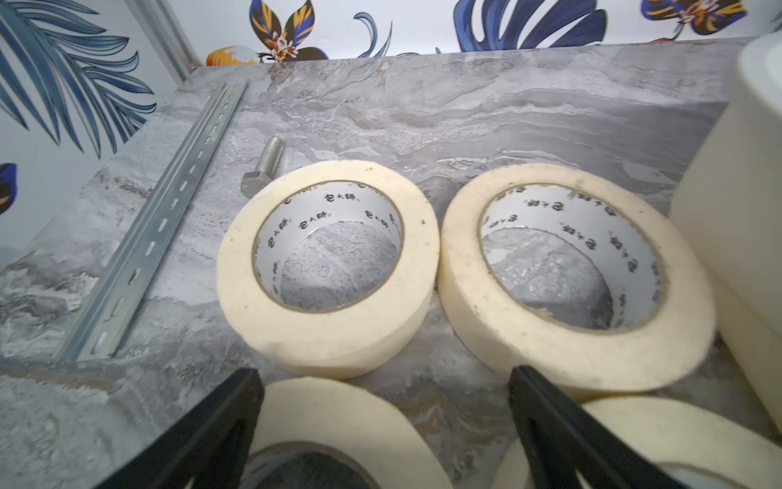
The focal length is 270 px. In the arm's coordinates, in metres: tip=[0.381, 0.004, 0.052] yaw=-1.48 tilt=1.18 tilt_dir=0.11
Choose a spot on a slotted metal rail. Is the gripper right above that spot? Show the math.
Slotted metal rail: pixel (148, 241)
Going straight down, the gripper lands at: (389, 408)
Offset right in the picture ≈ -0.170 m
Offset up in the picture ≈ 0.098 m
Picture right, in the arm's axes = (cos(yaw), sin(yaw)) = (cos(-1.48), sin(-1.48)) = (0.091, -0.996)
Picture up, in the arm's axes = (-sin(yaw), cos(yaw)) = (0.996, 0.091)
Move = offset right × picture right + offset up × picture up = -0.170 × (0.091, -0.996) + 0.098 × (0.996, 0.091) = (0.082, 0.178) m
New position = tip + move = (0.381, 0.004) + (0.082, 0.178) = (0.463, 0.182) m
Length of the move = √(0.082² + 0.178²) = 0.196 m
Lined up (within 0.02 m)? 0.196 ≥ 0.02, so no
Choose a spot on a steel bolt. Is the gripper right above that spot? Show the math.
Steel bolt: pixel (264, 166)
Going straight down, the gripper lands at: (389, 408)
Offset right in the picture ≈ -0.098 m
Offset up in the picture ≈ 0.158 m
Picture right, in the arm's axes = (cos(yaw), sin(yaw)) = (cos(-1.48), sin(-1.48)) = (0.091, -0.996)
Picture up, in the arm's axes = (-sin(yaw), cos(yaw)) = (0.996, 0.091)
Move = offset right × picture right + offset up × picture up = -0.098 × (0.091, -0.996) + 0.158 × (0.996, 0.091) = (0.148, 0.112) m
New position = tip + move = (0.381, 0.004) + (0.148, 0.112) = (0.529, 0.116) m
Length of the move = √(0.148² + 0.112²) = 0.186 m
Lined up (within 0.02 m)? 0.186 ≥ 0.02, so no
